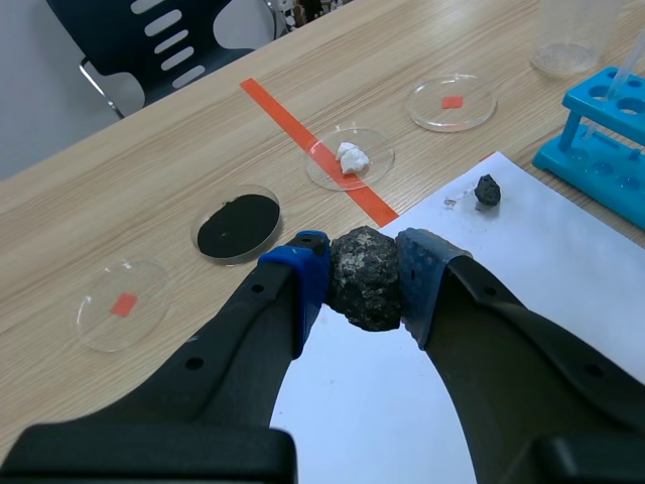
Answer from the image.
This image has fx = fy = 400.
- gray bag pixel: gray bag not visible
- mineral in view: YES
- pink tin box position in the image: no pink tin box in view
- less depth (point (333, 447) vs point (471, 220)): point (333, 447)
